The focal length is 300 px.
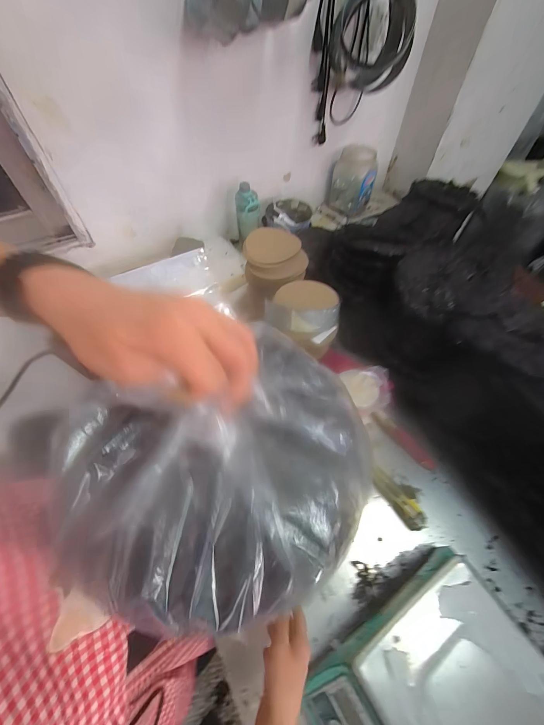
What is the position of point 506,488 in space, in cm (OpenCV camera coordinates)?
(44.3, 23.8, 56.4)

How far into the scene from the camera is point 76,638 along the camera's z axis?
21.5 centimetres

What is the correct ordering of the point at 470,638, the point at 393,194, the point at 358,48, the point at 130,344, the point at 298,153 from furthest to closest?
the point at 393,194, the point at 298,153, the point at 358,48, the point at 470,638, the point at 130,344

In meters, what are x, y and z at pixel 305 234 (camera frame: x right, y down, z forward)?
(0.106, -0.399, 0.930)

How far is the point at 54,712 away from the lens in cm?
18.8

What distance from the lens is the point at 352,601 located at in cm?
52.2

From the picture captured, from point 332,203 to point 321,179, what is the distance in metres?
0.097

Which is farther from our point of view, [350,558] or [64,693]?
[350,558]

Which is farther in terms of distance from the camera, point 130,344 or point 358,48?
point 358,48

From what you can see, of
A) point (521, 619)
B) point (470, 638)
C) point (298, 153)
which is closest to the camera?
point (470, 638)

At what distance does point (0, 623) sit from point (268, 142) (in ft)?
3.469

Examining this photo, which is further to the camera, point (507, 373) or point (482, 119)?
point (482, 119)

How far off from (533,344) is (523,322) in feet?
0.151

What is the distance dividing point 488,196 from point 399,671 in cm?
160.4

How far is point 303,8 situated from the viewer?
0.580 m

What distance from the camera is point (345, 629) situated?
50.1 centimetres

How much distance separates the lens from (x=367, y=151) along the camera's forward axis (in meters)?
0.950

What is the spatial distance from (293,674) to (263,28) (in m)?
1.041

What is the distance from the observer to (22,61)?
0.636 metres

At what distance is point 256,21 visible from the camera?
0.574 m

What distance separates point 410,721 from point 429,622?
107 mm

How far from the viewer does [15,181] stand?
72.1 centimetres

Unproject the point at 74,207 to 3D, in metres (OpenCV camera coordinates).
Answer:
(-0.505, -0.398, 0.762)
